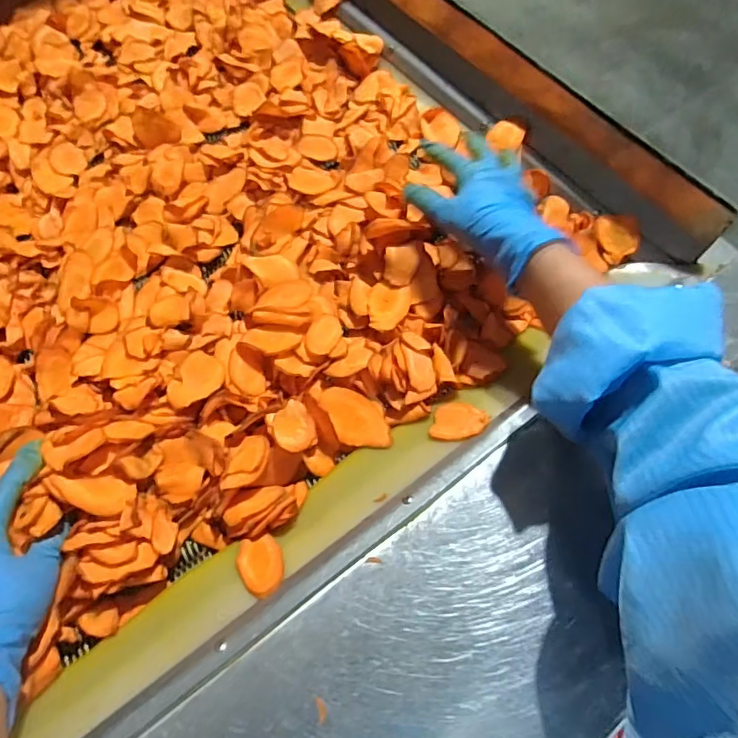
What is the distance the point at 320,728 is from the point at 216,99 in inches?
25.20

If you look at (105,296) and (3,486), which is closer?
(3,486)

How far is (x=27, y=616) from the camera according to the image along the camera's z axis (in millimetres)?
357

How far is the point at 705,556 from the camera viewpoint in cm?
22.8

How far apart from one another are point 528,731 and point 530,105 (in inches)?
22.49

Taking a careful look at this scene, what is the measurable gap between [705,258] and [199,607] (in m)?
0.549

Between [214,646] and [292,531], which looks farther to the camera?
[292,531]

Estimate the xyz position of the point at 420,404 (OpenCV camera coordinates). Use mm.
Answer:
(44, 30, 457)

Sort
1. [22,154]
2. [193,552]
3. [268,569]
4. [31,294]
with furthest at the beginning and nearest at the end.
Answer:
[22,154] → [31,294] → [193,552] → [268,569]

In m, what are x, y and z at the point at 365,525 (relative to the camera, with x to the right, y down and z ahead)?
(-0.002, 0.116, 0.395)

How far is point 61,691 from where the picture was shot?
36.6 cm

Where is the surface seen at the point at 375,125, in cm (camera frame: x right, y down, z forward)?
(0.8, -27.7, 60.5)

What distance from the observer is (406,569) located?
0.377m

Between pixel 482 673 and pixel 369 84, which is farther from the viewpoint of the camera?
pixel 369 84

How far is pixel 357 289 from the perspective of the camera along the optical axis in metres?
0.511

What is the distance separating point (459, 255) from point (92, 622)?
439 millimetres

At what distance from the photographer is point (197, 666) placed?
0.351m

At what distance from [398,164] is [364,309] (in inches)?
7.37

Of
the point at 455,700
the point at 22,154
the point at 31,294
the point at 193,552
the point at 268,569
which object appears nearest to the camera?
the point at 455,700

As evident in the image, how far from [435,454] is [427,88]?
462 mm

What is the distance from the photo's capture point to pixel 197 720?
0.336 metres

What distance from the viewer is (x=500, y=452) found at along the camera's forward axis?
0.415 metres

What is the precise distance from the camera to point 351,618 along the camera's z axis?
14.27 inches
